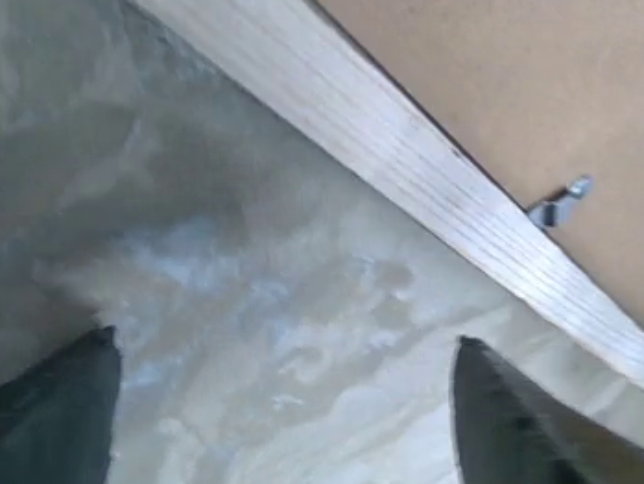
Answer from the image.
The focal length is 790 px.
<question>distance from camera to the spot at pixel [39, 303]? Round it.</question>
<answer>Approximately 14 centimeters</answer>
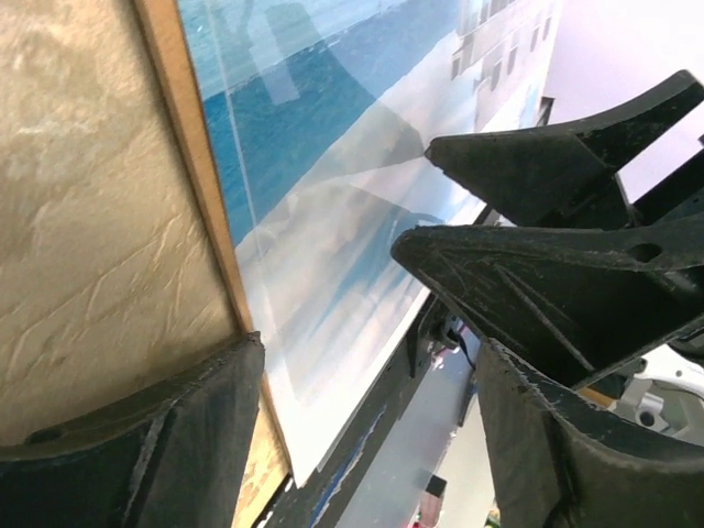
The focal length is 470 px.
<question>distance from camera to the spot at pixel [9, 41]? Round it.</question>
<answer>Approximately 8 centimeters</answer>
